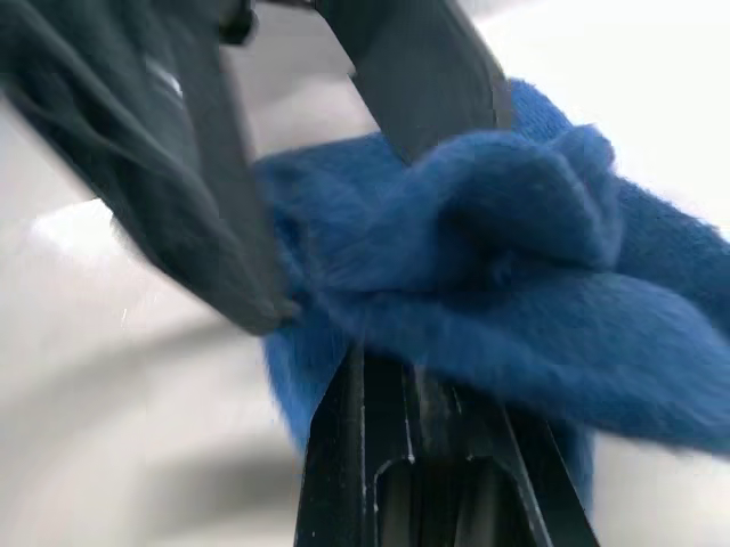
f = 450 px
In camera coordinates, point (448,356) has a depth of 6.2cm.
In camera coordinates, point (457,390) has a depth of 6.3cm.
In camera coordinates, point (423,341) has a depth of 6.2cm.
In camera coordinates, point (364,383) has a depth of 6.4cm.
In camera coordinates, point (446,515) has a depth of 6.0cm.
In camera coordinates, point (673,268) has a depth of 6.9cm.
